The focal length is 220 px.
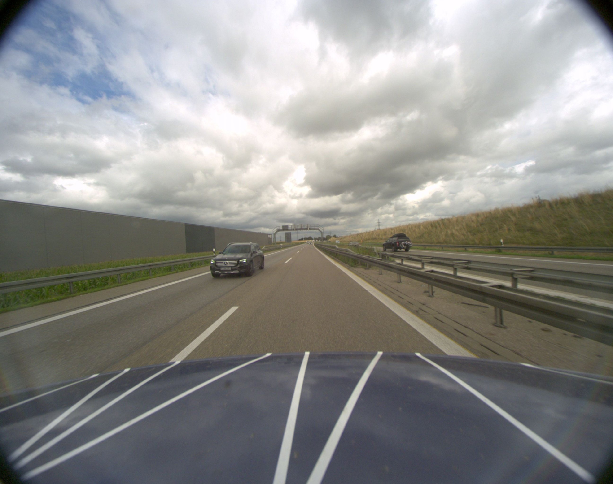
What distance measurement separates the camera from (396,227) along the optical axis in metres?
69.5

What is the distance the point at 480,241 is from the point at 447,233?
10.0 m

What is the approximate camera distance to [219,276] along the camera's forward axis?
1045 centimetres

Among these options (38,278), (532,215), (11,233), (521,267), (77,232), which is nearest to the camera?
(521,267)

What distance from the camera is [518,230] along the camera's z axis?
25.2 meters

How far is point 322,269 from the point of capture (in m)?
13.1

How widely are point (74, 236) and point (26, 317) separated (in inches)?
2726

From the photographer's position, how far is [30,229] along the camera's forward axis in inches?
1772

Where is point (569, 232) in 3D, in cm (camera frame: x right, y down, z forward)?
(2413, -111, 1985)

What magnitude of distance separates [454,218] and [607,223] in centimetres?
2421

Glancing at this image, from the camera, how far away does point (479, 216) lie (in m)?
35.8

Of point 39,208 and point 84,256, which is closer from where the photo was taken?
point 39,208

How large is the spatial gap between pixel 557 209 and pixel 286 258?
30.8 meters

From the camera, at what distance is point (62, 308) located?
6.50 m

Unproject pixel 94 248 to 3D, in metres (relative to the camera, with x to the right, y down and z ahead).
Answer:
(-57.34, 1.05, 57.90)

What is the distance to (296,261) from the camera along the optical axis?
19.1m

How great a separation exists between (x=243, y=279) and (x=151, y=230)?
286 feet

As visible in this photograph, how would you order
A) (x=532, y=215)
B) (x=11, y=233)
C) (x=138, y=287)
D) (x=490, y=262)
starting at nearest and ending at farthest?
(x=138, y=287), (x=490, y=262), (x=532, y=215), (x=11, y=233)

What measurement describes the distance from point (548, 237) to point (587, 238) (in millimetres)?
3010

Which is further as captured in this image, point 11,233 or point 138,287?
point 11,233

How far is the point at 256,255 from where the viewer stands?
11167 millimetres

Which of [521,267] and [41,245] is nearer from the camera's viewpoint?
[521,267]

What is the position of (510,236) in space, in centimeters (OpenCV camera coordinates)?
(2357, -93, 2500)
